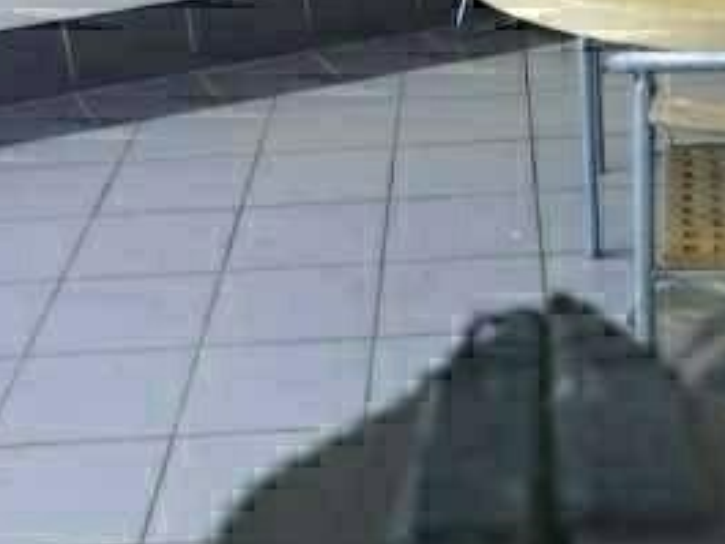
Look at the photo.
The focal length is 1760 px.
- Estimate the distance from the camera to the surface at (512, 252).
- Roughly 2.83 m.
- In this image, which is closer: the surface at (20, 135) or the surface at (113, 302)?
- Looks like the surface at (113, 302).
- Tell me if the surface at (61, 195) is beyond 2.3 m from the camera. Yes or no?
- Yes
